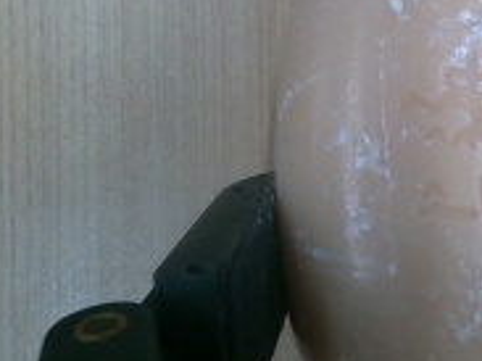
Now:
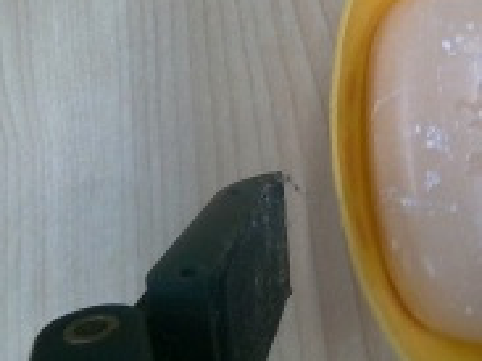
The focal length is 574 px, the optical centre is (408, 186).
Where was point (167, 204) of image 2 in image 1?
out of view
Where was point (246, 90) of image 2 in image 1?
out of view
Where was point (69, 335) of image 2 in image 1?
on the gripper
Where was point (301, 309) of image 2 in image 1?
out of view
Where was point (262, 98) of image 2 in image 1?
out of view
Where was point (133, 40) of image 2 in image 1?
out of view
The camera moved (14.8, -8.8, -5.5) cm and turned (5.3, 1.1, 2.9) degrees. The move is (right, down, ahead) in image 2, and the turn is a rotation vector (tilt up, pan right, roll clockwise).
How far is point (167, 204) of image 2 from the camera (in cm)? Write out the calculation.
Match in image 1: out of view, so can't triangulate
Depth ≈ 17.4 cm
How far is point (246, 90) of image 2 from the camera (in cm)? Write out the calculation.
Match in image 1: out of view, so can't triangulate
Depth ≈ 17.9 cm
